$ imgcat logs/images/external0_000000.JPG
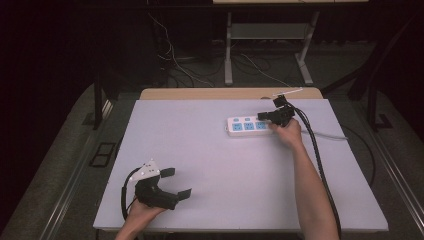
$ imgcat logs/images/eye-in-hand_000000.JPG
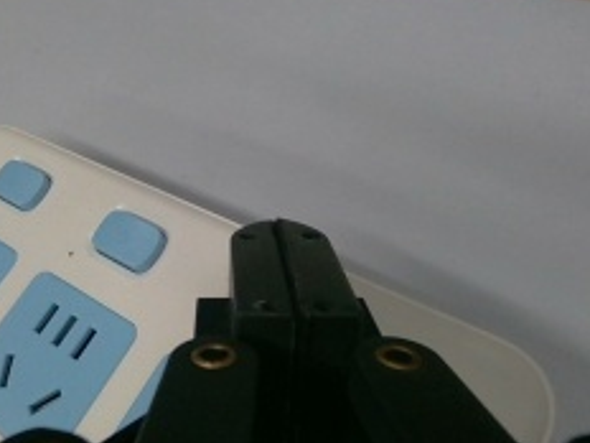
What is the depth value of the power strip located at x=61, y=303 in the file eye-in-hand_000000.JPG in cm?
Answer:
12.2
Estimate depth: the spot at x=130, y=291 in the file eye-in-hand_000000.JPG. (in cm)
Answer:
12.0
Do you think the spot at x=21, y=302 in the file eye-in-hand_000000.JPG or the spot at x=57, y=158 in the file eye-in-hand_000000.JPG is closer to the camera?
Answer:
spot at x=21, y=302 in the file eye-in-hand_000000.JPG
